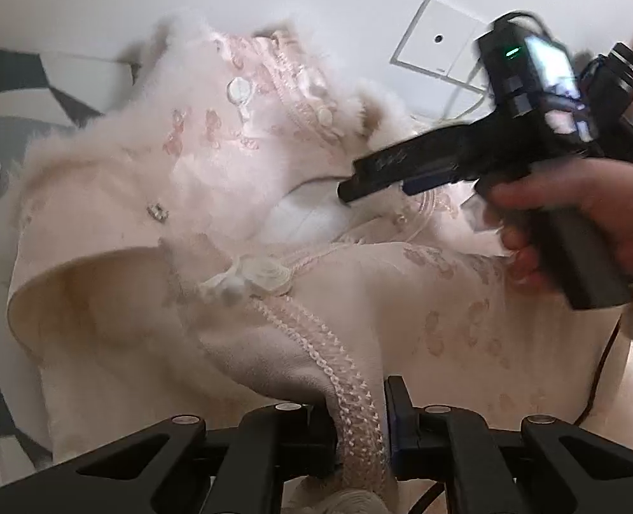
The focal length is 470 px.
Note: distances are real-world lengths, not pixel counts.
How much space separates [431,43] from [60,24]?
43.1cm

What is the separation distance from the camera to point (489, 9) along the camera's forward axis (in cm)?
52.2

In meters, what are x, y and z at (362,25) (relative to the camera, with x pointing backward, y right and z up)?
(-0.496, 0.047, 0.267)

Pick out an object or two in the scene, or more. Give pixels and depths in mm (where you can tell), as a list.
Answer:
- pale pink furry-trimmed jacket (208,210)
- socket plate (434,38): 535 mm

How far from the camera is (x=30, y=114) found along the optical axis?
1.061ft

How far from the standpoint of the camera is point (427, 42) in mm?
539

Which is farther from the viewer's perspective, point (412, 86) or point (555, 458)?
point (412, 86)

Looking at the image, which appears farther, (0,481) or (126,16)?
(126,16)

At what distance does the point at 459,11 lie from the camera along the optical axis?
51.5 centimetres

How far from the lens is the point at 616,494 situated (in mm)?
55

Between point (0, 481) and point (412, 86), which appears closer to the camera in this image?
point (0, 481)

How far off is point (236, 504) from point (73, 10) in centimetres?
46.4

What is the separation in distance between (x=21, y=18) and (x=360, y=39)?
1.227ft

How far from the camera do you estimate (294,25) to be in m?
0.47

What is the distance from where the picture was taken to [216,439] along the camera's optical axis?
90mm

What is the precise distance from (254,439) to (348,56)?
51.7cm

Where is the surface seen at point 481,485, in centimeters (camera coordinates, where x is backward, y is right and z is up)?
(-6.6, 2.6, -3.7)

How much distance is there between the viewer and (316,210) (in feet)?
1.21
